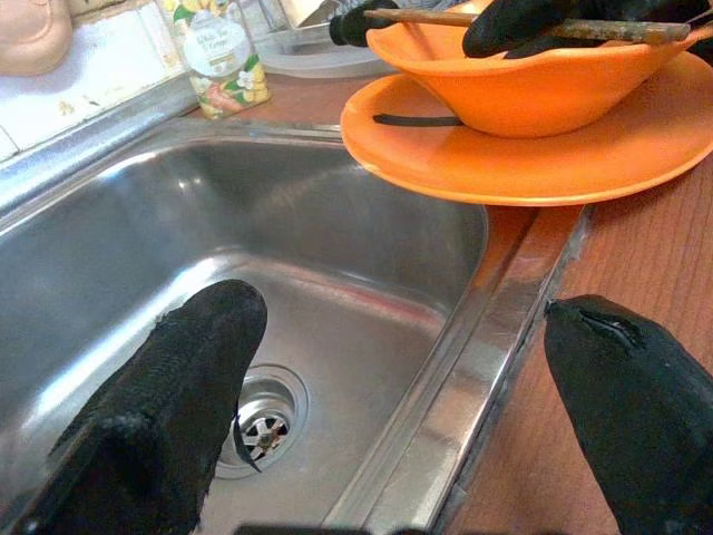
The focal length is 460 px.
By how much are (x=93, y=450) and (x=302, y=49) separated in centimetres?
54.8

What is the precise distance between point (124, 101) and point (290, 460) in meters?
0.418

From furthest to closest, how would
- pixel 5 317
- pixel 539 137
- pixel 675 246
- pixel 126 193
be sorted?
pixel 126 193 → pixel 5 317 → pixel 539 137 → pixel 675 246

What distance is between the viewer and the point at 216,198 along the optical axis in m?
0.453

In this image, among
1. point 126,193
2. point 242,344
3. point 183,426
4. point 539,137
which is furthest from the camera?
point 126,193

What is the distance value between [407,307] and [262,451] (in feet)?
0.563

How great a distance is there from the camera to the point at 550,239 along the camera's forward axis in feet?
0.666

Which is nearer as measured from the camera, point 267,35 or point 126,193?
point 126,193

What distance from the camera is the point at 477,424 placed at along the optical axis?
0.145 m

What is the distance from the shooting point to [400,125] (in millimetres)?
307

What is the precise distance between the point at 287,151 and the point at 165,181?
0.460 feet

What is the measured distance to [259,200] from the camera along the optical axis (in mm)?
437

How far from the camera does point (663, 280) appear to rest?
0.175 metres

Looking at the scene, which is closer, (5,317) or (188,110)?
(5,317)

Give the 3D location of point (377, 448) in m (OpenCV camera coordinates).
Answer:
(0.006, 0.059, 0.148)

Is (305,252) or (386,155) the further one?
(305,252)

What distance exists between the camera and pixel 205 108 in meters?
0.467

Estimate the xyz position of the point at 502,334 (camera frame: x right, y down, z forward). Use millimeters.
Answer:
(54, 25, 170)

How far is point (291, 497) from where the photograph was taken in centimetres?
32.4

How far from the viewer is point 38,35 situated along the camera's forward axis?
41.0 centimetres

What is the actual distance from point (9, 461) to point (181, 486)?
39.6cm

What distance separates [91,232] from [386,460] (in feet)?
1.238

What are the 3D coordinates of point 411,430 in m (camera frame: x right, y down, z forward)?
(0.017, 0.053, 0.148)
